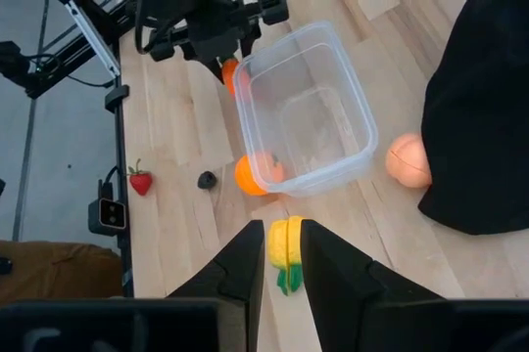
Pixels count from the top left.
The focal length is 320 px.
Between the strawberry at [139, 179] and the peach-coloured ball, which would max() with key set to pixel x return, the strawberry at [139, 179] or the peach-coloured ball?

The peach-coloured ball

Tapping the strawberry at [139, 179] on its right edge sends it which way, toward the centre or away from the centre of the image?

Away from the centre

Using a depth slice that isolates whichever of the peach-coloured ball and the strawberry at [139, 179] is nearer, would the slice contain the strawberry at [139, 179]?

No

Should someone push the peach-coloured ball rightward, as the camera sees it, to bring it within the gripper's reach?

No

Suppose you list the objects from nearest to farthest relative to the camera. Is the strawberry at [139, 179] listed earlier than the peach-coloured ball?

No

